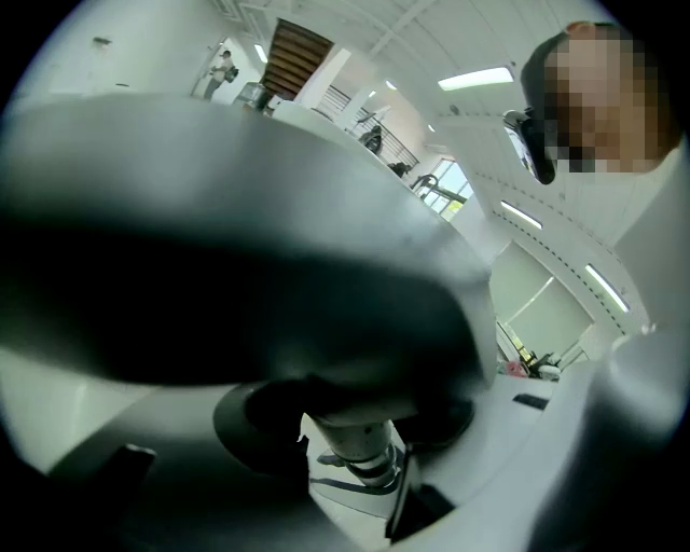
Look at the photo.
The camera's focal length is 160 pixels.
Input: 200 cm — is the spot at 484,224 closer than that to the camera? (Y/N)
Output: N
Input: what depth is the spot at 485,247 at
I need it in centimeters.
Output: 435
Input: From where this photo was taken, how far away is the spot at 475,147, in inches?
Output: 99
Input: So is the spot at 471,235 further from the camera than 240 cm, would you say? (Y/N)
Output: Y
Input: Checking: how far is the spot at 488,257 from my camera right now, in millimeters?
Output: 4200
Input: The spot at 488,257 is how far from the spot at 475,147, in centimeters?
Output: 332
